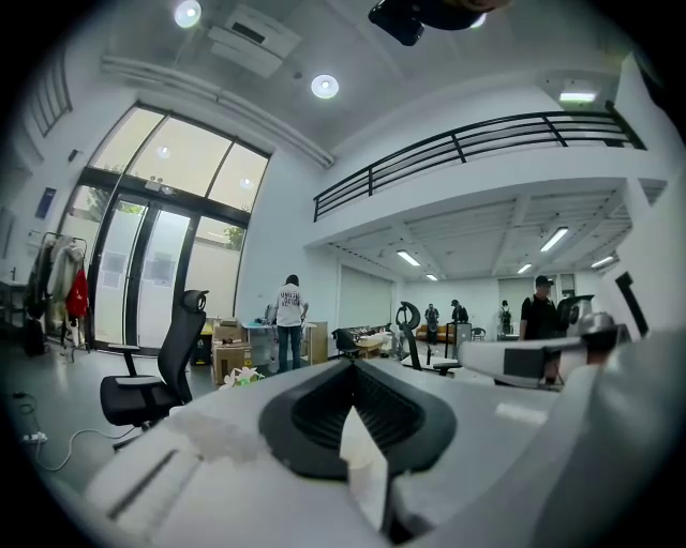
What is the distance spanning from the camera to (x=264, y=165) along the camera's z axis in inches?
119.84

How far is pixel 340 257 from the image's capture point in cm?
418.1

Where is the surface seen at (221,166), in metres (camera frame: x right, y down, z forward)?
(-2.455, -2.201, 2.334)

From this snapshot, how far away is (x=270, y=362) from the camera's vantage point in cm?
221.1

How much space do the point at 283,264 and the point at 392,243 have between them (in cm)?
241.2

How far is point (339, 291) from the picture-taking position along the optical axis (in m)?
4.007

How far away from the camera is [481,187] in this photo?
132.8cm

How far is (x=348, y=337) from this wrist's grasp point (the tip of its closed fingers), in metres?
3.618

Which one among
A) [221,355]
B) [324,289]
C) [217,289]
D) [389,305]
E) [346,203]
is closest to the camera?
[221,355]

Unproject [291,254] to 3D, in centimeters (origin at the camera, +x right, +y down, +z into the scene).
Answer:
(-113.9, -49.1, 321.9)

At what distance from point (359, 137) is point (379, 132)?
0.506 metres

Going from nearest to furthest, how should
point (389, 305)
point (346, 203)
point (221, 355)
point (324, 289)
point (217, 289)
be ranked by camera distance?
point (221, 355) < point (217, 289) < point (346, 203) < point (324, 289) < point (389, 305)

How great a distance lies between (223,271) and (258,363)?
1712 mm

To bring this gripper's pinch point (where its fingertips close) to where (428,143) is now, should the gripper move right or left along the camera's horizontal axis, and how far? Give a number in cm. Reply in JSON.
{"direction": "right", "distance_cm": 129.3}

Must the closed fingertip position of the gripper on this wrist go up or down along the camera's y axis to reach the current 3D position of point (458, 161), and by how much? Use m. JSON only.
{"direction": "up", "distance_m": 1.667}

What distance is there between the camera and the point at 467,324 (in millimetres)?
3215

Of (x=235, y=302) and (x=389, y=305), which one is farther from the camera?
(x=389, y=305)

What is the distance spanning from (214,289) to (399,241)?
3.705 metres

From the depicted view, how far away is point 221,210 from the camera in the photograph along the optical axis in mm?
2391

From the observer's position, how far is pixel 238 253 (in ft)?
8.798

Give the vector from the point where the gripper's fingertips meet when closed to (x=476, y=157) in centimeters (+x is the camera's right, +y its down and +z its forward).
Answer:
(173.5, -166.9, 140.5)

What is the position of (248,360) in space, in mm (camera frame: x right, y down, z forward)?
(-1273, 1071, 1782)

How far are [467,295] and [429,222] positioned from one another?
373.4 centimetres

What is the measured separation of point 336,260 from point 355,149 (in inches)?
109.54

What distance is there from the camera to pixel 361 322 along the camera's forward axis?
4.691 metres

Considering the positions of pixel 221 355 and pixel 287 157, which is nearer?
pixel 221 355

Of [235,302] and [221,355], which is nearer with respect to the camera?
[221,355]
